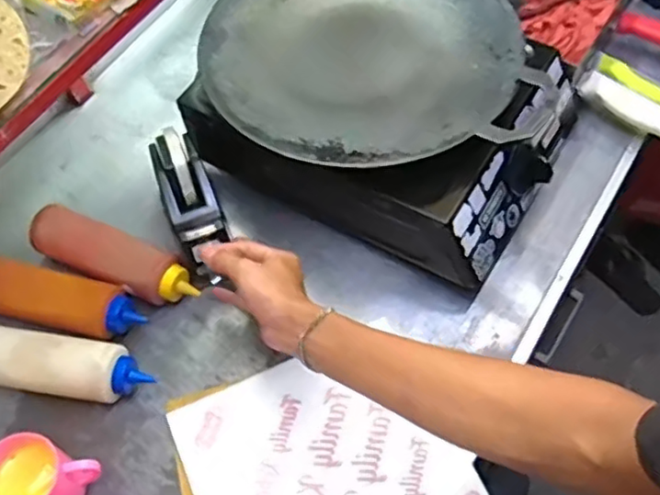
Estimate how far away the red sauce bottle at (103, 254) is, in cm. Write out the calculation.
Endpoints: (31, 221), (199, 294)
Physical size ≈ 20.6 cm
Size in pixels = √((199 - 31)² + (294 - 221)²) = 183 px
Focal length ≈ 640 px
Distance = focal length × physical size / size in pixels = 640 × 20.6 / 183 = 72.0 cm
